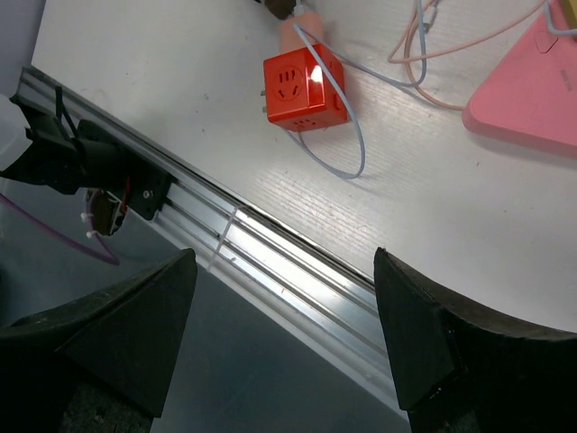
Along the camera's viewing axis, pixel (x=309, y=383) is 0.38 m out.
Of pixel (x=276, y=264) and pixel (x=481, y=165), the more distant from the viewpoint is pixel (x=276, y=264).
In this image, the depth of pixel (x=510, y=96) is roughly 0.25 m.
